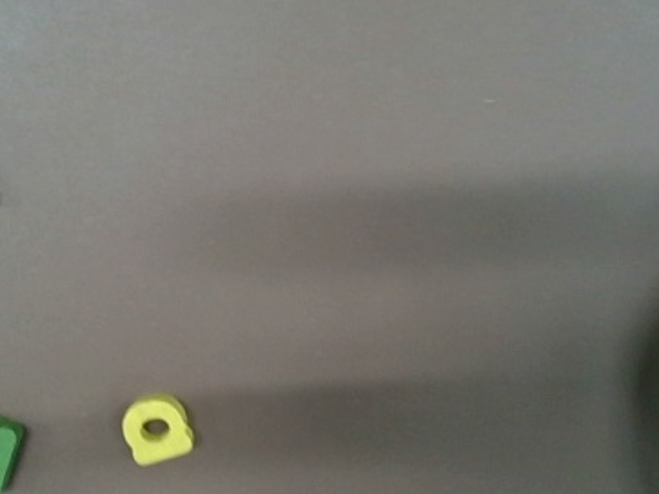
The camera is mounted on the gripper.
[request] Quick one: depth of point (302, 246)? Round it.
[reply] It's about 26 cm away.
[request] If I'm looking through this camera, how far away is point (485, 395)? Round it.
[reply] It's roughly 28 cm from the lens.
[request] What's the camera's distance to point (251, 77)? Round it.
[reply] Approximately 25 cm.
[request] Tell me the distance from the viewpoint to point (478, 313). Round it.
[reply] Looks like 28 cm.
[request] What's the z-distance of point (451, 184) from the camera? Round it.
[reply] I'd estimate 27 cm.
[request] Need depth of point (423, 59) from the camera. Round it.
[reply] I'd estimate 26 cm.
